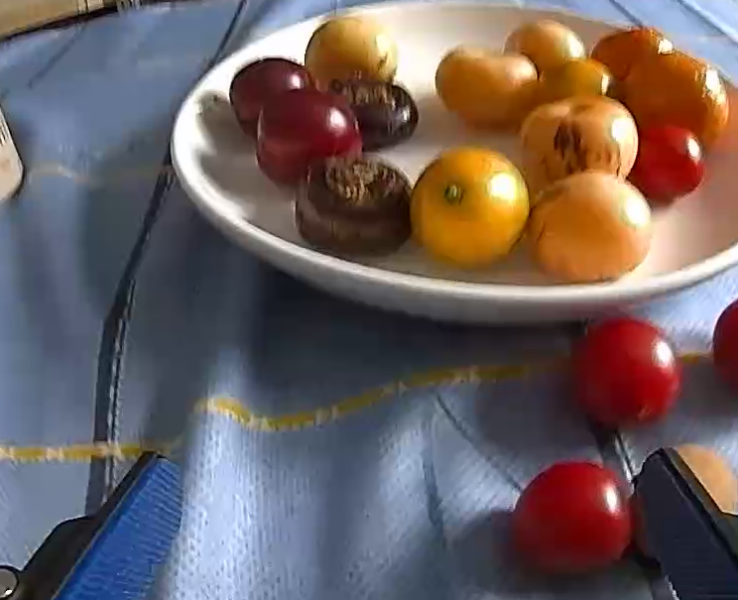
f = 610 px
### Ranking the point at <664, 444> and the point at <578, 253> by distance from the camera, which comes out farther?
the point at <578, 253>

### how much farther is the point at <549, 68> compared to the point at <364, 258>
0.042 m

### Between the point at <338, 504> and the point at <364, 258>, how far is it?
0.082 m

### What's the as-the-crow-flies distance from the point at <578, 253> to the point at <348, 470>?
0.093 m

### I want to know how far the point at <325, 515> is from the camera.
0.148 m

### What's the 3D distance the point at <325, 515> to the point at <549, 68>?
0.201 m

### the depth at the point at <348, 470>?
0.156 m

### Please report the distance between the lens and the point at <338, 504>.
0.150 m

